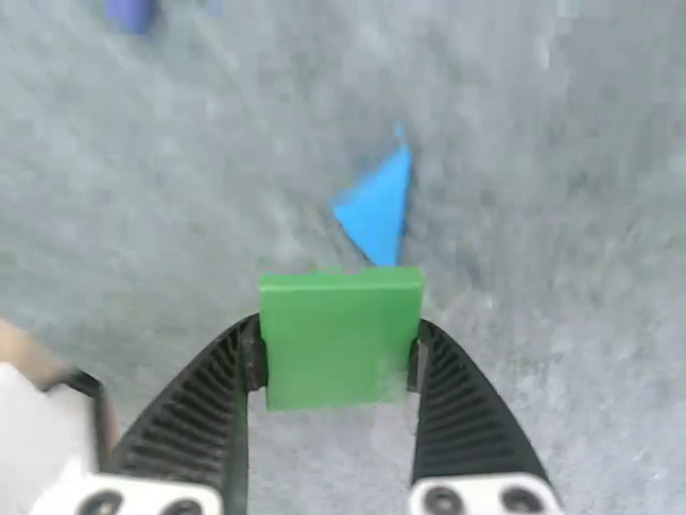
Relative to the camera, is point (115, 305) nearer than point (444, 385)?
no
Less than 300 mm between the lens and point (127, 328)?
yes
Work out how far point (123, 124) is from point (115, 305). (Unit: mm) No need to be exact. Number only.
65
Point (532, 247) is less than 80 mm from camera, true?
no
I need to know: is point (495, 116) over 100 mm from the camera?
yes
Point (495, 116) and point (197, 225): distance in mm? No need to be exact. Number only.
110
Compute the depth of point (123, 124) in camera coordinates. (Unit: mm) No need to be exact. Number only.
154
